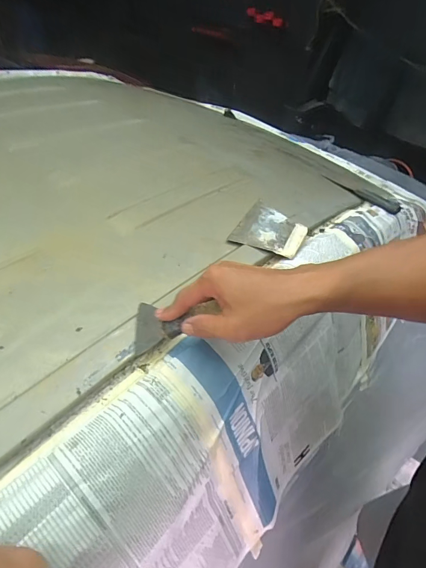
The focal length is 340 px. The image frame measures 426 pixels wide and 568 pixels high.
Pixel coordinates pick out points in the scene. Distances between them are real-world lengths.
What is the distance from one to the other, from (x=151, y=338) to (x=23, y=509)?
0.578 ft

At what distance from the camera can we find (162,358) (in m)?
0.376

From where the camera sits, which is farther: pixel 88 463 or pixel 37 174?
pixel 37 174

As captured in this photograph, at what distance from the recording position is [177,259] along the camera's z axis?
476 mm

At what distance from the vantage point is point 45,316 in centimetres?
38.1

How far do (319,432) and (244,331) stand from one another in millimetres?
304

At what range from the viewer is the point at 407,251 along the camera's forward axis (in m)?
0.316

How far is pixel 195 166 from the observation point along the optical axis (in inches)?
25.78

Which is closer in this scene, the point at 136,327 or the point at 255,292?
the point at 255,292

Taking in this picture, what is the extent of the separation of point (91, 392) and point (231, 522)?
0.749 ft

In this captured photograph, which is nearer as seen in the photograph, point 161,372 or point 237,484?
point 161,372

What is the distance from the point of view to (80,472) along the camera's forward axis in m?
0.288

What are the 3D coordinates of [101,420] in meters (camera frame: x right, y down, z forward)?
(-0.103, 0.126, 0.319)

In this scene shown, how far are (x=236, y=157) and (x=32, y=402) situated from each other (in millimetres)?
597

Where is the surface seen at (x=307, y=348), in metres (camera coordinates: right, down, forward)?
(0.130, 0.089, 0.472)

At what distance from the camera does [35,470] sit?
0.952 feet

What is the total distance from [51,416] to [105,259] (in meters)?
0.202

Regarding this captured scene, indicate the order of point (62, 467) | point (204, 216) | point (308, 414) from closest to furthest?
point (62, 467), point (308, 414), point (204, 216)

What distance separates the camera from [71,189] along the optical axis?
1.811 ft

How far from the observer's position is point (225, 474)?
37.6cm

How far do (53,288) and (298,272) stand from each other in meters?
0.281

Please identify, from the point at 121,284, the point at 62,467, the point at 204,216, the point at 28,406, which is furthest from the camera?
the point at 204,216

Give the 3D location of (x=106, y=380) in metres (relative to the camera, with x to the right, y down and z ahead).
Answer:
(-0.109, 0.099, 0.354)
